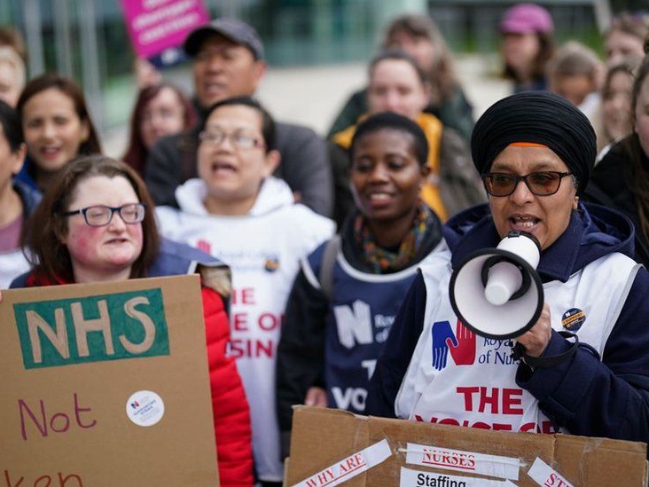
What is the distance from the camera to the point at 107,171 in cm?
334

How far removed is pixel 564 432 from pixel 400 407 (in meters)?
0.49

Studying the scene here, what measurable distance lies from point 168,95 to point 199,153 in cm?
219

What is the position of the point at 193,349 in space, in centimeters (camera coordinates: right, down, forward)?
(-43, 35, 288)

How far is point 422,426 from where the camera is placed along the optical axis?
2.41 m

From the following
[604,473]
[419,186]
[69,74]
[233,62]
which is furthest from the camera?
[69,74]

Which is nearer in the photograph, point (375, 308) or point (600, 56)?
point (375, 308)

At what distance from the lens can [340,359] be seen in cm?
366

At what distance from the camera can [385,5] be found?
28.6 metres

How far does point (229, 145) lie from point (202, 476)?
1769mm

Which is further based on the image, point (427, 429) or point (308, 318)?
point (308, 318)

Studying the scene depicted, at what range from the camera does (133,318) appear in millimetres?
2857

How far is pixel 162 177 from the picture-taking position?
492 cm

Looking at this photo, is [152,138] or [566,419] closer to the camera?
[566,419]

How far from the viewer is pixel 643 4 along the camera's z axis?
8.17 m

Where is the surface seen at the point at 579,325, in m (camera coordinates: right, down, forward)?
(0.71, 0.23, 2.41)

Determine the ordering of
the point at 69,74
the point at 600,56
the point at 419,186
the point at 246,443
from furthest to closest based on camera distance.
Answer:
1. the point at 600,56
2. the point at 69,74
3. the point at 419,186
4. the point at 246,443

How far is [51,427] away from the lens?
2818mm

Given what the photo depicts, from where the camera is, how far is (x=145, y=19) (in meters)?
6.88

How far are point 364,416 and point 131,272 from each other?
1.26 metres

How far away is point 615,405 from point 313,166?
2.76 m

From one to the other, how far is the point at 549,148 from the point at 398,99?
123 inches

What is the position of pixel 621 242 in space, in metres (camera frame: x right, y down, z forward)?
(0.85, 0.00, 2.50)
